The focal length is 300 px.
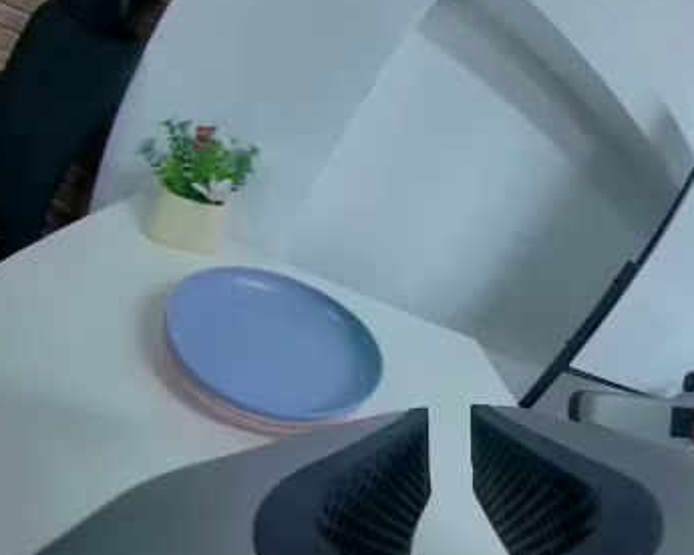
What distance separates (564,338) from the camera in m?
0.950

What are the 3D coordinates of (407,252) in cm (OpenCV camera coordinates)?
(15.8, -6.7, 80.0)

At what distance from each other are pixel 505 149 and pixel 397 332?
0.551m

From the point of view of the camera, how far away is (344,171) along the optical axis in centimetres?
71.2

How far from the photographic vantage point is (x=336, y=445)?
87 mm

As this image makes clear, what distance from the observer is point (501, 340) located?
94.4 centimetres

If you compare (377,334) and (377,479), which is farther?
(377,334)

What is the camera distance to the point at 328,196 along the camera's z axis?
738 mm

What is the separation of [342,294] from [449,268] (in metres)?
0.365

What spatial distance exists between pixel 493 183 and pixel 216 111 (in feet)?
2.159

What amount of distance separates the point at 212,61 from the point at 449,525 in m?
0.738

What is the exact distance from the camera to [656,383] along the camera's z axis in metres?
0.718

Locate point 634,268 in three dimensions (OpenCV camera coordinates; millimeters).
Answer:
(662, -14, 503)

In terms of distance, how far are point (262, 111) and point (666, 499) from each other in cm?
60.9

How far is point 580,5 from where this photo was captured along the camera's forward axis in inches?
14.82

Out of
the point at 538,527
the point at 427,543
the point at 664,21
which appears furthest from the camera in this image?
the point at 664,21

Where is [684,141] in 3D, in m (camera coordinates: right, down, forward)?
(0.941, -0.404, 0.471)

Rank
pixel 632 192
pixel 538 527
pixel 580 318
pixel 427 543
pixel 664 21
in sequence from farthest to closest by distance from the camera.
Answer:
1. pixel 580 318
2. pixel 632 192
3. pixel 664 21
4. pixel 427 543
5. pixel 538 527

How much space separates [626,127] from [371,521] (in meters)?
0.968

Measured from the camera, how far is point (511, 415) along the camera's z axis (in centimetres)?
8.8

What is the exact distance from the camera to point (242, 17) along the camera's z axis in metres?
0.432

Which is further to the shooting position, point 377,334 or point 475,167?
point 475,167

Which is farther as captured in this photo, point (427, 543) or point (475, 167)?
point (475, 167)
